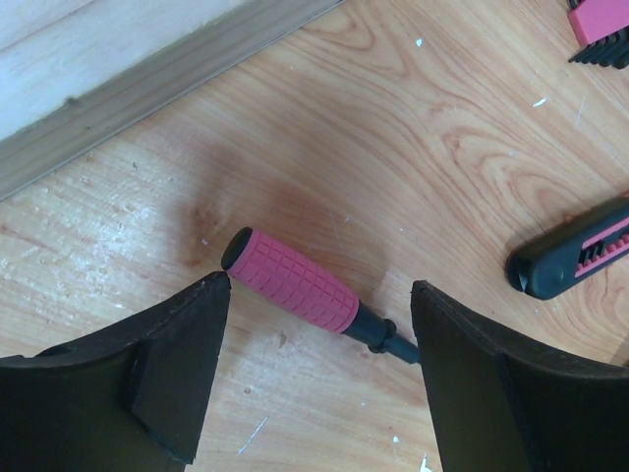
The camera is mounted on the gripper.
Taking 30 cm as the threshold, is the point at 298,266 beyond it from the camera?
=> No.
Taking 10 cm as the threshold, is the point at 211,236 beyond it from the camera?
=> Yes.
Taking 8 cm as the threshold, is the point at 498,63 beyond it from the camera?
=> Yes.
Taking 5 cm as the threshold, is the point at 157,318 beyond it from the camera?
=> Yes.
